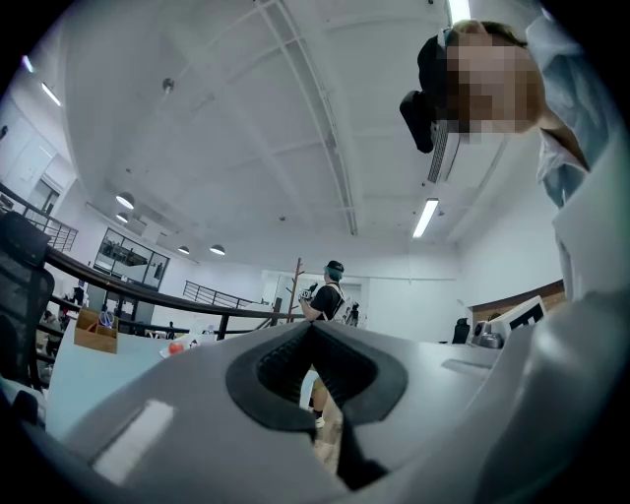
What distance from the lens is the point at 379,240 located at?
414.8cm

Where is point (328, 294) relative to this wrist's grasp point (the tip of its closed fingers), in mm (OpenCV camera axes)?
(153, 361, 1181)

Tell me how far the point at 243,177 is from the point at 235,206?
4.286 feet

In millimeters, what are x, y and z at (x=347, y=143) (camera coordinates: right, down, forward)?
(581, -1625, 1982)

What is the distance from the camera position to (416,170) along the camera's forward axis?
2.18 metres

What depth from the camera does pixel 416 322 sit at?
3.21m

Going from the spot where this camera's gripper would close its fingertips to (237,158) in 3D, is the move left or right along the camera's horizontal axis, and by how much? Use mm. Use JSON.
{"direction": "left", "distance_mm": 1536}

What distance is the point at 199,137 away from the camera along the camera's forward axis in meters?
2.16

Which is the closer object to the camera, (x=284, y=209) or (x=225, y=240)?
(x=284, y=209)

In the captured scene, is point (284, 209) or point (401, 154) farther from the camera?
point (284, 209)

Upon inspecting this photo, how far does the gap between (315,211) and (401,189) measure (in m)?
2.14

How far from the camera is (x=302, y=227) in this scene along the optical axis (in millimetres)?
4872

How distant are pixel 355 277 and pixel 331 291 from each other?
2.94 metres

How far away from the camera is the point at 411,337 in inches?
123.34

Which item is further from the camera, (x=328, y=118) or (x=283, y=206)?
(x=283, y=206)

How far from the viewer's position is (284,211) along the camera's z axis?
4177 millimetres

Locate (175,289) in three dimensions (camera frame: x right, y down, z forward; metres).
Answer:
(-6.241, 1.930, 5.401)

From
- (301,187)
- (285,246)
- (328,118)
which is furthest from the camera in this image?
(285,246)

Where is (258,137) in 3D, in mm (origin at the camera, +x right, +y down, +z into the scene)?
(-924, -1989, 2222)

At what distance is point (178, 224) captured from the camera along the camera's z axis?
16.785 ft

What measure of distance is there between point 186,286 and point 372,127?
28.146ft

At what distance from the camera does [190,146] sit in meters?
2.31

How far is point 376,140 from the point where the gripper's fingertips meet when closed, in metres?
2.72

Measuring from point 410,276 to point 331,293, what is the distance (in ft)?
11.38

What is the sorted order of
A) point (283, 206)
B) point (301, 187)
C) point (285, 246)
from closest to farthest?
point (301, 187), point (283, 206), point (285, 246)

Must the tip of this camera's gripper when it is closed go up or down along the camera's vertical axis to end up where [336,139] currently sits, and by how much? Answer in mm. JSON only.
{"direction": "up", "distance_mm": 1633}

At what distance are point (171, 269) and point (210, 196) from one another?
4764 millimetres
